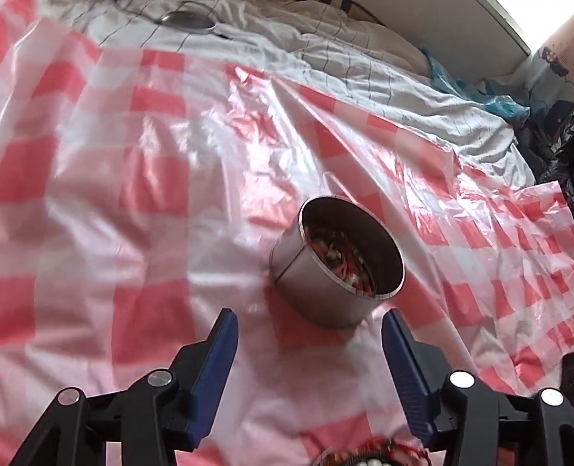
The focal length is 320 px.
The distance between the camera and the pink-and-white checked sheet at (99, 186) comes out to 0.201m.
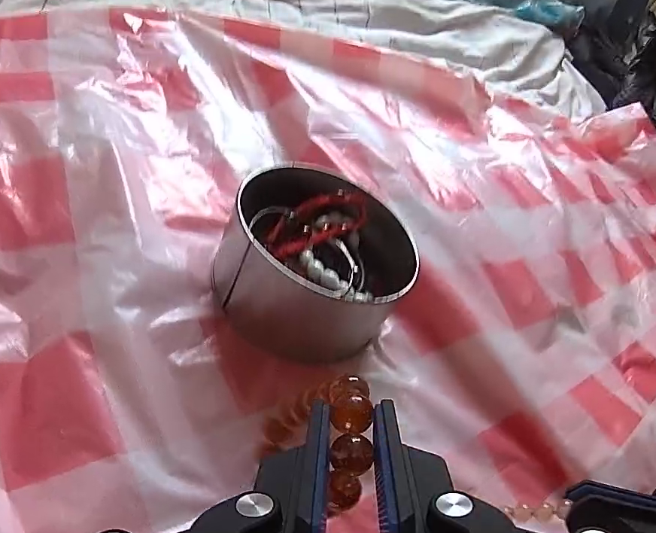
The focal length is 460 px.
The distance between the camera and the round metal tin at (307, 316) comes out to 0.200m.
